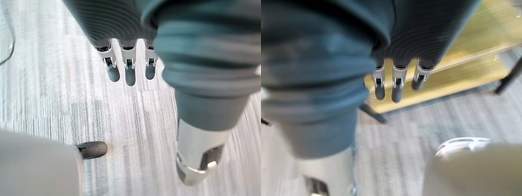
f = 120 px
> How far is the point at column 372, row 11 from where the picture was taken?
3.8 centimeters
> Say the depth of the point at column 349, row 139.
6.2 centimeters
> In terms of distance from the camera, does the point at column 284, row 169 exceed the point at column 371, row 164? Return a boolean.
true
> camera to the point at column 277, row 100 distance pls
4.5 centimeters
